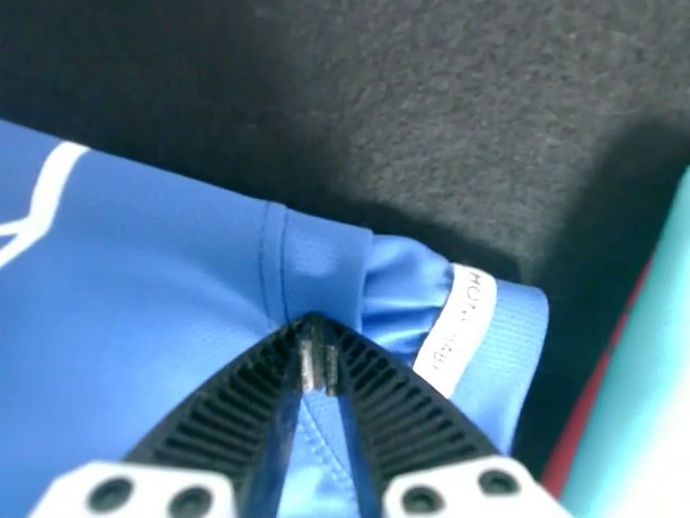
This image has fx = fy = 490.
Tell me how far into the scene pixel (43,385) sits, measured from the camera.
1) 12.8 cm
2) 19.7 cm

1

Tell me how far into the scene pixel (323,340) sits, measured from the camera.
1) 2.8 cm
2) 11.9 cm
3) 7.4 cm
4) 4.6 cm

2

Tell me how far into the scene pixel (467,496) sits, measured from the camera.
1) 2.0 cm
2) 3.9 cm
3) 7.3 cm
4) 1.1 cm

3

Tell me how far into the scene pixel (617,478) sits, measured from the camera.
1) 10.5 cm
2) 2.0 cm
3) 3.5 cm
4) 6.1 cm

1

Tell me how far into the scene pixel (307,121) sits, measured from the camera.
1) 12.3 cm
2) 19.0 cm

1

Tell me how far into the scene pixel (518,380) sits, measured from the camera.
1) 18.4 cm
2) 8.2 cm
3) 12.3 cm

3

